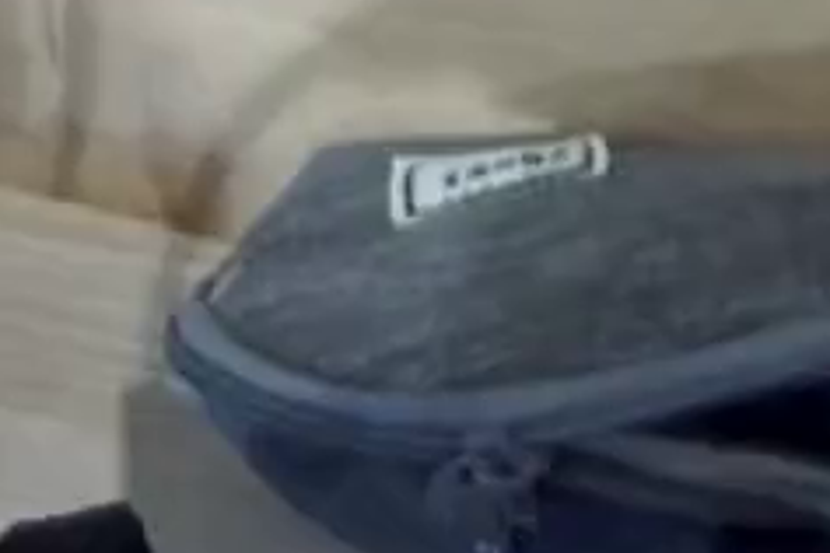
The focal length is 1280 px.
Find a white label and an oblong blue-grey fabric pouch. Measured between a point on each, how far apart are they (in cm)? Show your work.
White label: pixel (436, 183), depth ≈ 23.0 cm
Oblong blue-grey fabric pouch: pixel (492, 299), depth ≈ 21.4 cm
Offset across the image ≈ 2.4 cm
Depth offset = 23.0 - 21.4 = 1.6 cm
Straight-line distance = sqrt(offset across the image^2 + depth offset^2) = sqrt(2.4^2 + 1.6^2) = 2.9 cm
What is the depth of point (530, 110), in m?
0.254
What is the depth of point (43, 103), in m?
0.264
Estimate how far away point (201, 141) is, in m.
0.262
